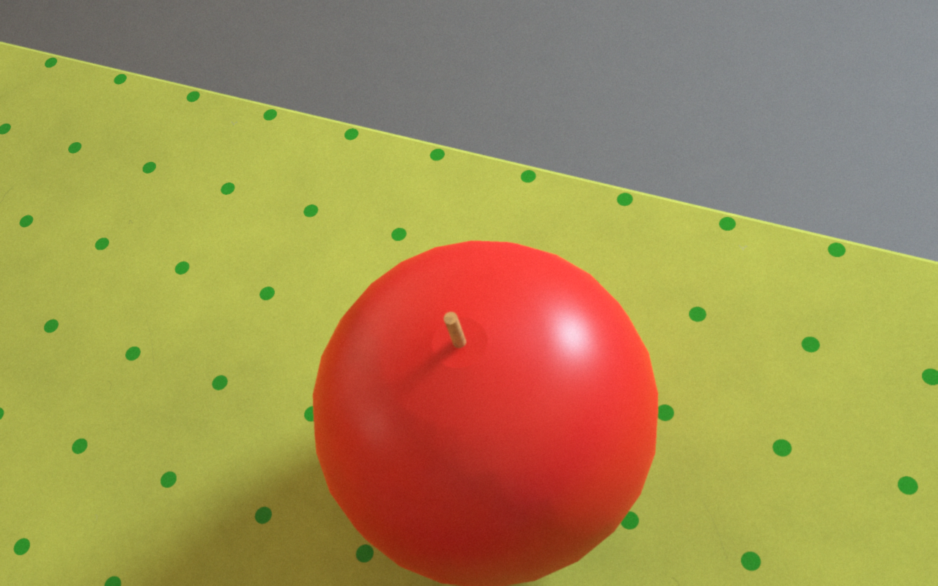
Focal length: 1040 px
What's the depth to point (555, 557)?
20.5 centimetres.
Tell me the distance from the viewpoint to point (527, 254).
21.6 centimetres.
How far is point (461, 437) away from point (651, 286)?
10.1 centimetres.
Please tell me the depth of point (506, 401) as seen from the camera.
19.3 centimetres.
Tell me which of point (461, 437) and point (651, 286) is more distant from the lens.
Point (651, 286).
How far does point (485, 515) lie from the point of view of this shot?
19.4 centimetres.
